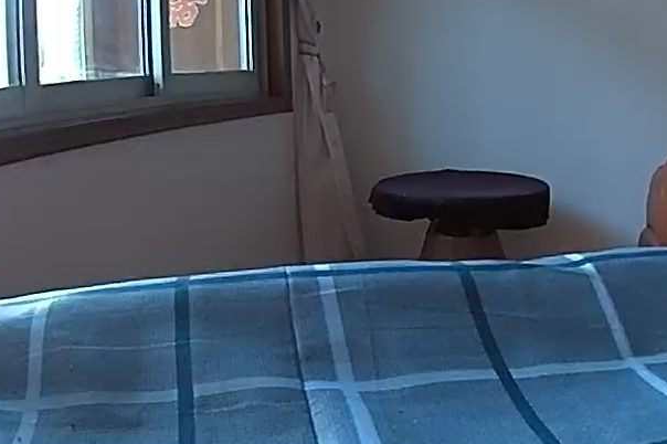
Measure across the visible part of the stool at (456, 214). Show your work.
Real size ≈ 55.3 cm
Edges: (378, 214), (548, 214)
Apparent size = 548 - 378 = 170 px
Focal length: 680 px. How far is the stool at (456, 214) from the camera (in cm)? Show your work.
Distance = focal length · real size / apparent size = 680 · 55.3 / 170 = 221.2 cm
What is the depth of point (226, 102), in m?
2.020
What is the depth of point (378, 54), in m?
2.544
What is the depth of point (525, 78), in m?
2.402
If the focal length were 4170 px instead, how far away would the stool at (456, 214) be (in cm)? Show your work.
Distance = focal length · real size / apparent size = 4170 · 55.3 / 170 = 1356.5 cm
